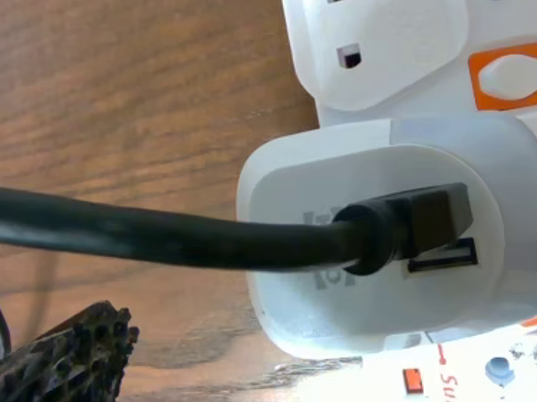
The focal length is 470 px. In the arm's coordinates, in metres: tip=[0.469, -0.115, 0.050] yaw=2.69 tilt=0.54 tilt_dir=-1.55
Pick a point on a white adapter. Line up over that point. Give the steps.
White adapter: at (332, 313)
Where the gripper would land: (337, 329)
Error right in the picture ~ -0.001 m
Error up in the picture ~ 0.004 m
Picture right, in the arm's axes = (cos(yaw), sin(yaw)) = (cos(2.69), sin(2.69)) = (-0.900, 0.436)
Picture up, in the arm's axes = (-sin(yaw), cos(yaw)) = (-0.436, -0.900)
Move = error right * picture right + error up * picture up = -0.001 * (-0.900, 0.436) + 0.004 * (-0.436, -0.900) = (-0.001, -0.004) m
Target = tip + move = (0.469, -0.115) + (-0.001, -0.004) = (0.468, -0.119) m
Length of the move = sqrt((-0.001)**2 + (-0.004)**2) = 0.004 m
Already lined up (within 0.02 m)? 0.004 < 0.02, so yes
